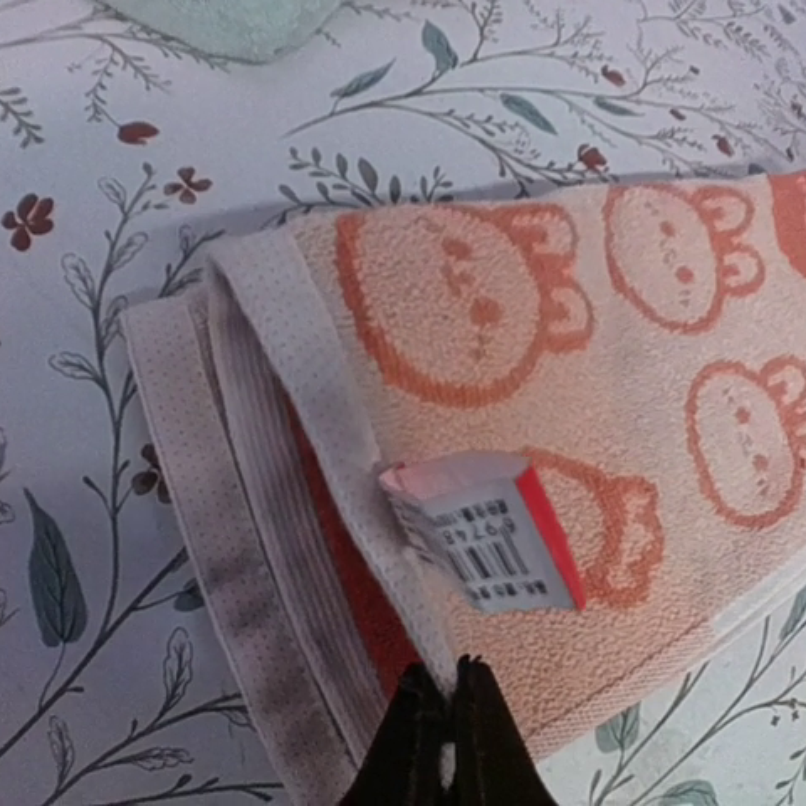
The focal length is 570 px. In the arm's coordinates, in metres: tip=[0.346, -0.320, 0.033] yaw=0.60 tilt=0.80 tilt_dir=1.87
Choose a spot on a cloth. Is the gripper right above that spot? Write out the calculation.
Cloth: at (420, 331)
Where the gripper would land: (411, 661)
Error right in the image ≈ -0.004 m
Error up in the image ≈ 0.070 m
Image right, in the arm's axes = (cos(yaw), sin(yaw)) = (cos(0.60), sin(0.60)) = (0.825, 0.565)
Image up, in the arm's axes = (-sin(yaw), cos(yaw)) = (-0.565, 0.825)
Move = error right × image right + error up × image up = -0.004 × (0.825, 0.565) + 0.070 × (-0.565, 0.825) = (-0.043, 0.055) m
New position = tip + move = (0.346, -0.320) + (-0.043, 0.055) = (0.303, -0.265) m
Distance to move = √((-0.043)² + 0.055²) = 0.070 m
Lined up (within 0.02 m)? 0.070 ≥ 0.02, so no
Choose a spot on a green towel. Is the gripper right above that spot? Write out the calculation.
Green towel: at (237, 29)
Where the gripper would land: (411, 661)
Error right in the image ≈ -0.064 m
Error up in the image ≈ 0.175 m
Image right, in the arm's axes = (cos(yaw), sin(yaw)) = (cos(0.60), sin(0.60)) = (0.825, 0.565)
Image up, in the arm's axes = (-sin(yaw), cos(yaw)) = (-0.565, 0.825)
Move = error right × image right + error up × image up = -0.064 × (0.825, 0.565) + 0.175 × (-0.565, 0.825) = (-0.152, 0.108) m
New position = tip + move = (0.346, -0.320) + (-0.152, 0.108) = (0.194, -0.212) m
Distance to move = √((-0.152)² + 0.108²) = 0.186 m
Lined up (within 0.02 m)? 0.186 ≥ 0.02, so no
